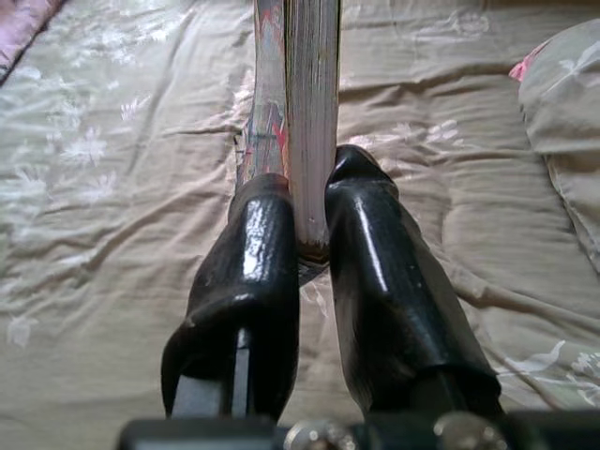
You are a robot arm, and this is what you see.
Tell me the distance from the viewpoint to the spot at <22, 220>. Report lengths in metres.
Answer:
about 0.527m
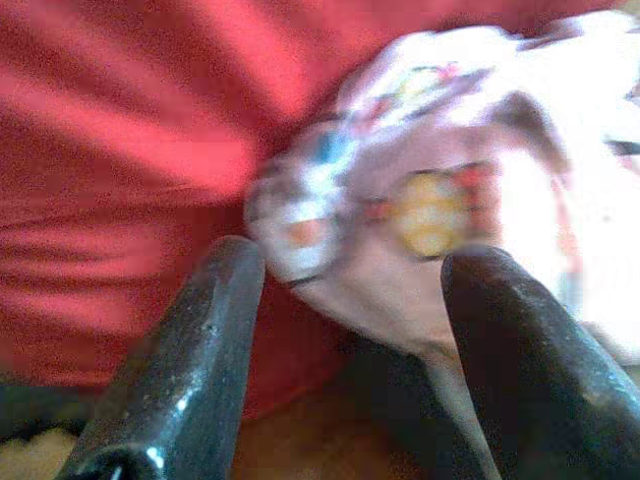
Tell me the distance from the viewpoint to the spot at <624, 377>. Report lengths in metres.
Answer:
about 0.058m
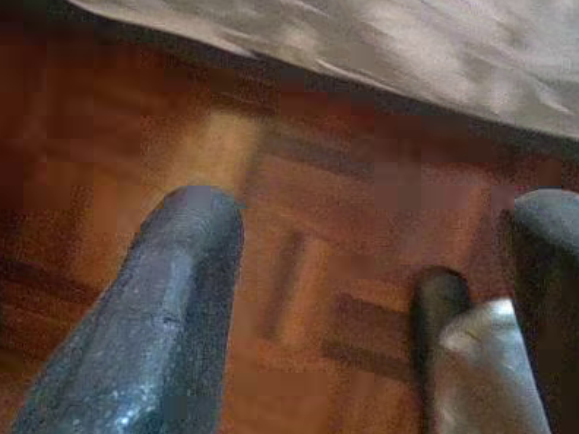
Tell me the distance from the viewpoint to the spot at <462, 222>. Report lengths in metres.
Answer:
about 0.655m
